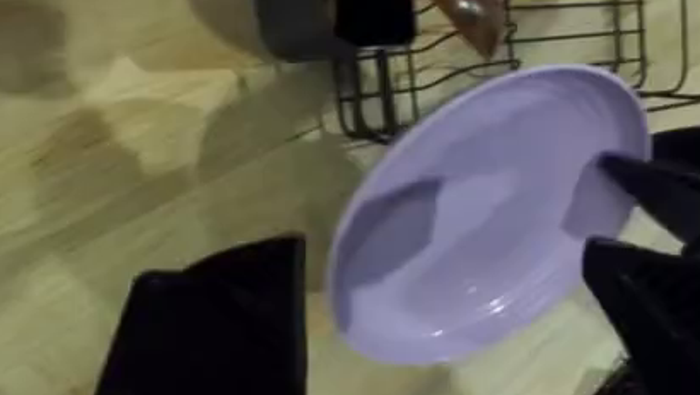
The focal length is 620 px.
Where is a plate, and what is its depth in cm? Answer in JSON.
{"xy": [482, 209], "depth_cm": 31.3}
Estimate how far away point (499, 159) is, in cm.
29.6
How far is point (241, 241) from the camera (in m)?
0.424
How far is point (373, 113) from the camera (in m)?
0.470
